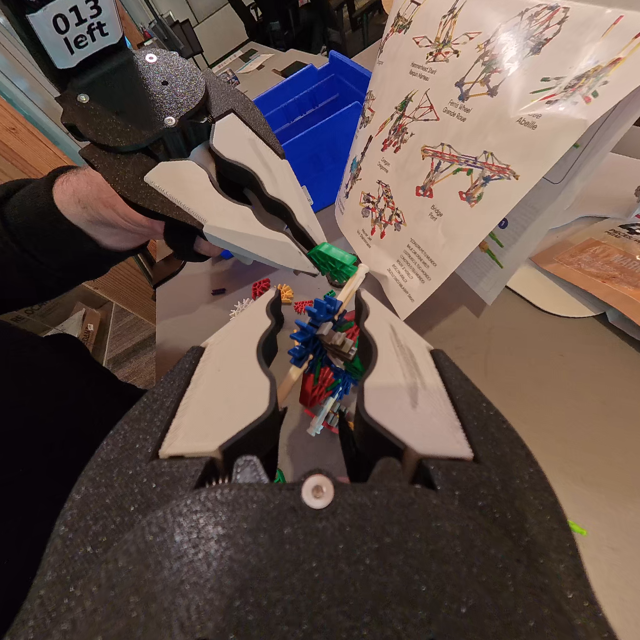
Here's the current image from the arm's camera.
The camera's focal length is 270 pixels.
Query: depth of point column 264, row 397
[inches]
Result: I'd say 2.9 in.
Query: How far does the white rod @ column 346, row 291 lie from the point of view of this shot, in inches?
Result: Depth: 5.2 in.
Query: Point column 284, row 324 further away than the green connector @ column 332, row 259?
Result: Yep.
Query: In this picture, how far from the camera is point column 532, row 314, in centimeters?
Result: 21.2 cm.
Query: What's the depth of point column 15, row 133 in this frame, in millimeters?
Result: The depth is 526 mm.
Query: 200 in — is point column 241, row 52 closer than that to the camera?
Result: Yep.
